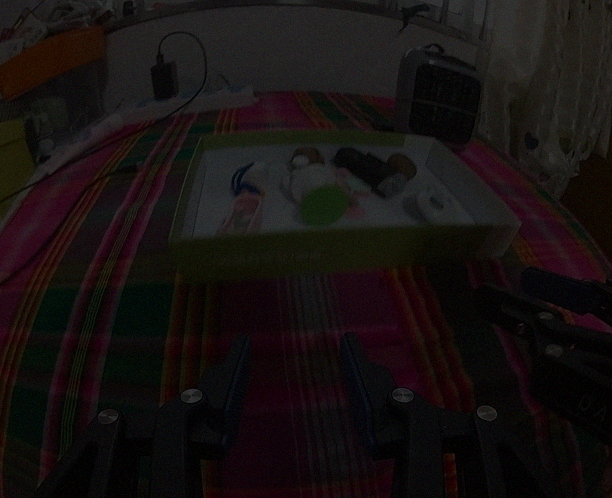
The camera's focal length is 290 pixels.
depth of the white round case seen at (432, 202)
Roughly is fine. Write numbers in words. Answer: Twenty-two centimetres
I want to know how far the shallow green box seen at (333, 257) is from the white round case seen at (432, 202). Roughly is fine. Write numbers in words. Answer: Twelve centimetres
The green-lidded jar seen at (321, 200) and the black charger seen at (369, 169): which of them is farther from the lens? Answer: The black charger
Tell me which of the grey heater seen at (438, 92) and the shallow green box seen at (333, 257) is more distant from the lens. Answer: The grey heater
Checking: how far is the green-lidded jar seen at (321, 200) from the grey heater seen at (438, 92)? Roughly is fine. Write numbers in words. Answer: Twenty-four centimetres
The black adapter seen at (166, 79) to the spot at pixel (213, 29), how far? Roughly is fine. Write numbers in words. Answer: Twenty centimetres
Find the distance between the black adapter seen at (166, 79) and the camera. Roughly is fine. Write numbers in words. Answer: Thirty-seven centimetres
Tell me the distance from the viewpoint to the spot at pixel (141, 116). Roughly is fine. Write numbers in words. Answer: Thirty-eight centimetres
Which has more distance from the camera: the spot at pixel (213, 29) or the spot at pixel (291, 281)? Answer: The spot at pixel (213, 29)
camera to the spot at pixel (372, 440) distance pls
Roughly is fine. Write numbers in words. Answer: Six centimetres
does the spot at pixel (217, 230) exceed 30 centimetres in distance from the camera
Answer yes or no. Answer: No
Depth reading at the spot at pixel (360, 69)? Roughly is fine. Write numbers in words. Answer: Fifty-six centimetres
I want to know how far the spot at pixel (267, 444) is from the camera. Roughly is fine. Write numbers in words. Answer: Ten centimetres
